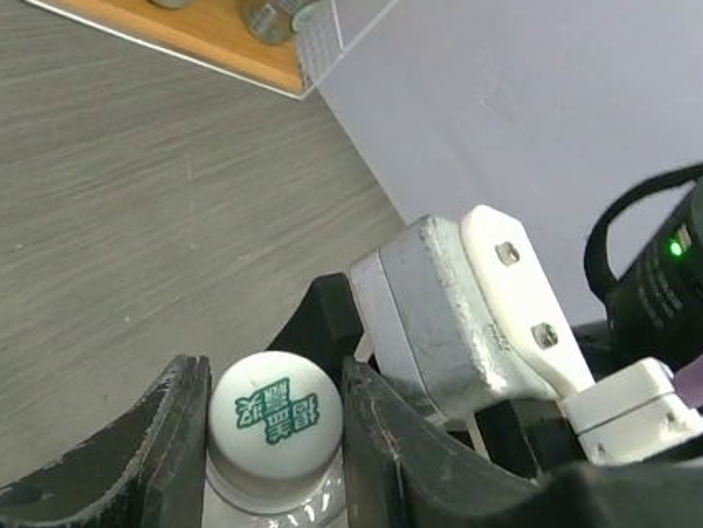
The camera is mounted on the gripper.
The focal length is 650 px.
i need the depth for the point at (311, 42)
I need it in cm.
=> 71 cm
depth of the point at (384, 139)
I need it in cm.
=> 78 cm
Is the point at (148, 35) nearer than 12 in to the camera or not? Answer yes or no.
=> no
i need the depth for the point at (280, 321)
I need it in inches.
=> 22 in
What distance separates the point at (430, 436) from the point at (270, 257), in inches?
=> 20 in
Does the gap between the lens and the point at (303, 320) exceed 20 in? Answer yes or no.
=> no
